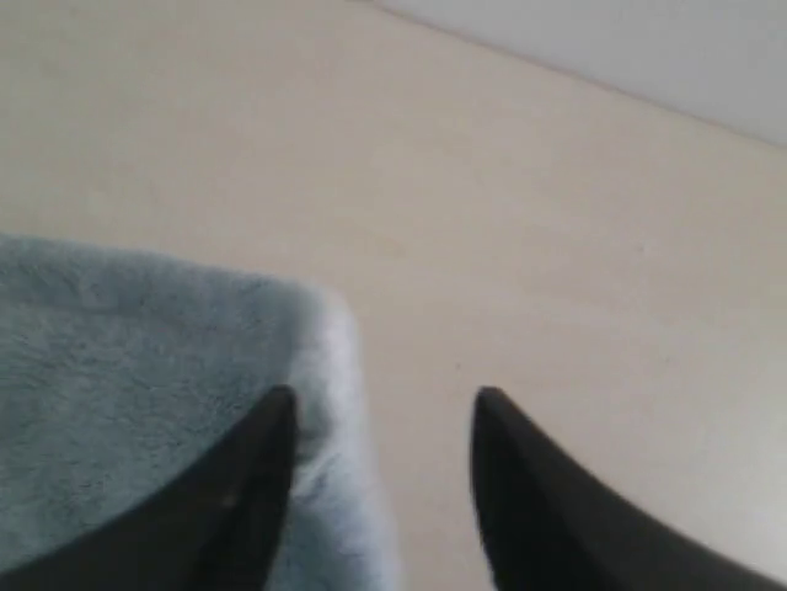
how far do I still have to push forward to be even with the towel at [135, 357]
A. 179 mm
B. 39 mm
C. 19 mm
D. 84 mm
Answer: D. 84 mm
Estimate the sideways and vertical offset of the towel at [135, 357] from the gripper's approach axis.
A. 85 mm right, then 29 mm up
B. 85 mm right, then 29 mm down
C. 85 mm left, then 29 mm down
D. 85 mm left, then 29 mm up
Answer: C. 85 mm left, then 29 mm down
